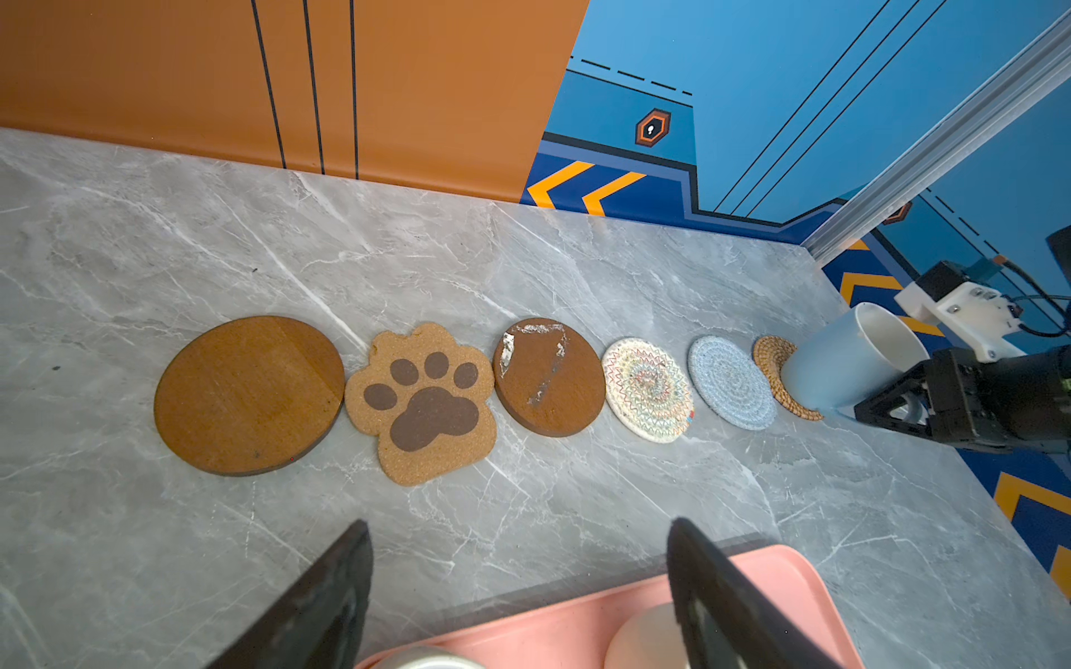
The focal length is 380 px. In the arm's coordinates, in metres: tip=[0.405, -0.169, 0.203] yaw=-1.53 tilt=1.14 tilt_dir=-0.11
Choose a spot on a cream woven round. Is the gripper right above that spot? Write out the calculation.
Cream woven round: at (647, 389)
Spot straight below the gripper: (421, 600)
Error right in the picture ≈ 0.195 m
Error up in the picture ≈ 0.165 m
Picture right, in the arm's axes = (cos(yaw), sin(yaw)) = (cos(-1.53), sin(-1.53)) = (0.041, -0.999)
Picture up, in the arm's axes = (-sin(yaw), cos(yaw)) = (0.999, 0.041)
Move = error right × picture right + error up × picture up = 0.195 × (0.041, -0.999) + 0.165 × (0.999, 0.041) = (0.173, -0.188) m
New position = tip + move = (0.405, -0.169) + (0.173, -0.188) = (0.578, -0.357) m
Distance to move = √(0.173² + (-0.188)²) = 0.255 m
Lined up (within 0.02 m)? 0.255 ≥ 0.02, so no
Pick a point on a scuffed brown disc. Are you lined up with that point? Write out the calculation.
Scuffed brown disc: at (547, 377)
Spot straight below the gripper: (421, 600)
Error right in the picture ≈ 0.085 m
Error up in the picture ≈ 0.157 m
Picture right, in the arm's axes = (cos(yaw), sin(yaw)) = (cos(-1.53), sin(-1.53)) = (0.041, -0.999)
Picture up, in the arm's axes = (-sin(yaw), cos(yaw)) = (0.999, 0.041)
Move = error right × picture right + error up × picture up = 0.085 × (0.041, -0.999) + 0.157 × (0.999, 0.041) = (0.160, -0.078) m
New position = tip + move = (0.405, -0.169) + (0.160, -0.078) = (0.565, -0.247) m
Distance to move = √(0.160² + (-0.078)²) = 0.178 m
Lined up (within 0.02 m)? 0.178 ≥ 0.02, so no
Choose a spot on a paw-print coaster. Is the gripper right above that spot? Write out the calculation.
Paw-print coaster: at (423, 403)
Spot straight below the gripper: (421, 600)
Error right in the picture ≈ -0.018 m
Error up in the picture ≈ 0.119 m
Picture right, in the arm's axes = (cos(yaw), sin(yaw)) = (cos(-1.53), sin(-1.53)) = (0.041, -0.999)
Picture up, in the arm's axes = (-sin(yaw), cos(yaw)) = (0.999, 0.041)
Move = error right × picture right + error up × picture up = -0.018 × (0.041, -0.999) + 0.119 × (0.999, 0.041) = (0.118, 0.023) m
New position = tip + move = (0.405, -0.169) + (0.118, 0.023) = (0.523, -0.146) m
Distance to move = √(0.118² + 0.023²) = 0.120 m
Lined up (within 0.02 m)? 0.120 ≥ 0.02, so no
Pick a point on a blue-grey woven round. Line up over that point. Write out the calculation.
Blue-grey woven round: at (731, 382)
Spot straight below the gripper: (421, 600)
Error right in the picture ≈ 0.309 m
Error up in the picture ≈ 0.192 m
Picture right, in the arm's axes = (cos(yaw), sin(yaw)) = (cos(-1.53), sin(-1.53)) = (0.041, -0.999)
Picture up, in the arm's axes = (-sin(yaw), cos(yaw)) = (0.999, 0.041)
Move = error right × picture right + error up × picture up = 0.309 × (0.041, -0.999) + 0.192 × (0.999, 0.041) = (0.204, -0.301) m
New position = tip + move = (0.405, -0.169) + (0.204, -0.301) = (0.609, -0.470) m
Distance to move = √(0.204² + (-0.301)²) = 0.364 m
Lined up already (within 0.02 m)? 0.364 ≥ 0.02, so no
